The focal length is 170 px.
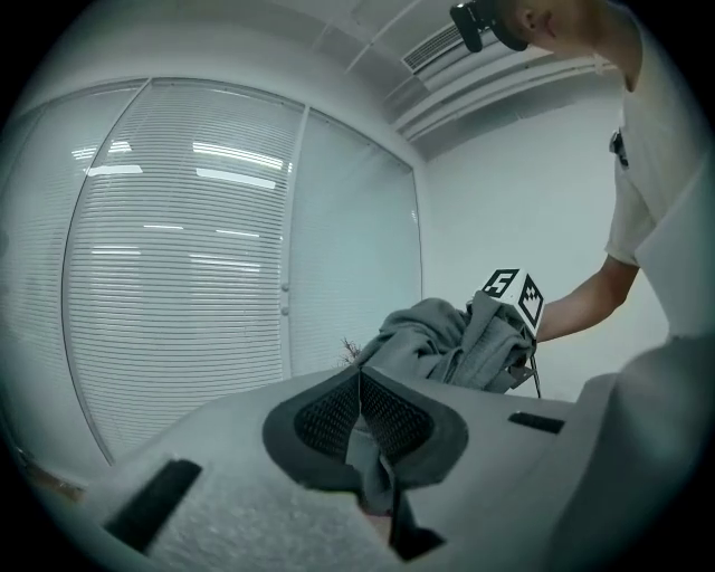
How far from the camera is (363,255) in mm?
992

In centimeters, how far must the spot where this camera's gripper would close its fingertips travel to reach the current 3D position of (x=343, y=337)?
80.8

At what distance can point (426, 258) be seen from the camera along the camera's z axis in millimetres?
1368

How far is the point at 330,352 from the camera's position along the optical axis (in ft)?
2.72

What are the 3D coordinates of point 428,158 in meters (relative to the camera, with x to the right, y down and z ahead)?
(0.768, -1.404, 1.522)

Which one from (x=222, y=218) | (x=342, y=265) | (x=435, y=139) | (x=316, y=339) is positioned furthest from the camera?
(x=435, y=139)

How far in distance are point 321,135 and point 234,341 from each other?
1239mm

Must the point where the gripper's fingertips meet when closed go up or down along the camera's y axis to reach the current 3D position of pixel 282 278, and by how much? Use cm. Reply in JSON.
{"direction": "up", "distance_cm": 8.2}

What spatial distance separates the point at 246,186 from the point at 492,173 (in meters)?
1.78

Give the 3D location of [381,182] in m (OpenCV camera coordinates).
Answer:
(0.169, -0.761, 1.130)

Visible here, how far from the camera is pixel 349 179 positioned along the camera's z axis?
0.96 metres

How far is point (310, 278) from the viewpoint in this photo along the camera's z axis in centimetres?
78.9

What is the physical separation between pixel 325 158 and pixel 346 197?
280mm

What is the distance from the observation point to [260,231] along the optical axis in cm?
66.8

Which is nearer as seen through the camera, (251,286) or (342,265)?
(251,286)

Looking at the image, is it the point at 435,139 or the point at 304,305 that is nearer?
the point at 304,305

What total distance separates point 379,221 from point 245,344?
103.0cm

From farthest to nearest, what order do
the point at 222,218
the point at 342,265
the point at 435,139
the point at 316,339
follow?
the point at 435,139
the point at 342,265
the point at 316,339
the point at 222,218

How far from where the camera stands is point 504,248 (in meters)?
1.02

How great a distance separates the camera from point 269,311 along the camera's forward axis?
26.84 inches

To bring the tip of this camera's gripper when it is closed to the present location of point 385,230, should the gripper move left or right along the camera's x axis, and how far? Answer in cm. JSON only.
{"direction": "right", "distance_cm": 18.0}

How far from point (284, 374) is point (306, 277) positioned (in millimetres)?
467

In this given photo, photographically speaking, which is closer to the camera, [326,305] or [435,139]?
[326,305]

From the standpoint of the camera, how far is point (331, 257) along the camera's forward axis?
86.4 cm

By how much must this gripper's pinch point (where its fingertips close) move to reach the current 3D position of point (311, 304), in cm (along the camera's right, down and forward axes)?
(-23.5, 3.9, 67.7)

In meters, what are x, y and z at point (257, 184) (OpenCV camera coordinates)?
(-0.473, -0.471, 0.652)

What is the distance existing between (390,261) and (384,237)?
0.562 feet
